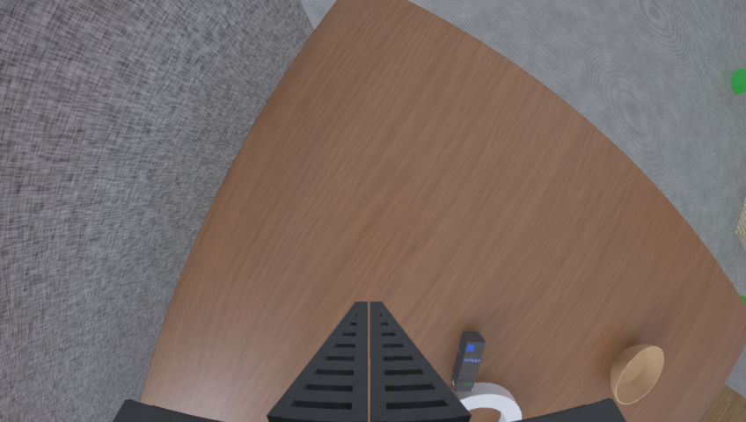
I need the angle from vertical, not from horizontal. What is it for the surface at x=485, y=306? 90°
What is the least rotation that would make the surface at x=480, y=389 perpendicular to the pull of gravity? 90°
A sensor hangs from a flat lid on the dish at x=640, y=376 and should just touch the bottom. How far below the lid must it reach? 2.8 centimetres
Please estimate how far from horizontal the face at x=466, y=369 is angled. 1°
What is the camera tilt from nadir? 5°
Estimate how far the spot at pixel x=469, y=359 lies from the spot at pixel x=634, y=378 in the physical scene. 27.8 centimetres
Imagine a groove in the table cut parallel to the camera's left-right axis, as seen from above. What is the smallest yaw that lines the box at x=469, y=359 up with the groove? 83°
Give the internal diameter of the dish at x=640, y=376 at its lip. 8.3 centimetres
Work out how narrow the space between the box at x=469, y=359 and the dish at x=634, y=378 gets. 19.4 centimetres
